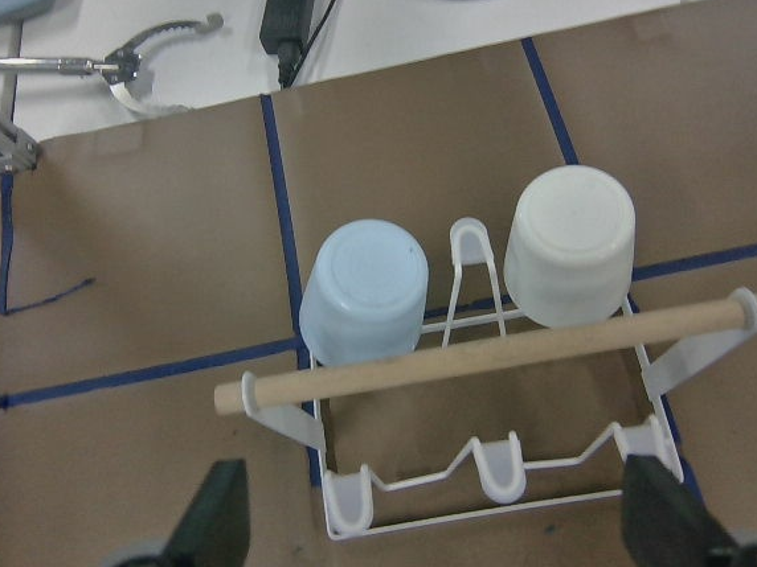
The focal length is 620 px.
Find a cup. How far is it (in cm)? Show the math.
Location: (571, 246)
Edges: (508, 242), (632, 249)
Span in the image = √((632 − 508)² + (249 − 242)²) = 124 px
Physical span ≈ 6.9 cm
Depth = focal length × physical span ÷ span in the image = 620 × 6.9 ÷ 124 = 34.5 cm
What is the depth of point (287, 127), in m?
0.537
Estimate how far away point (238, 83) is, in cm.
65.6
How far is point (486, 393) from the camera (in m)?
0.429
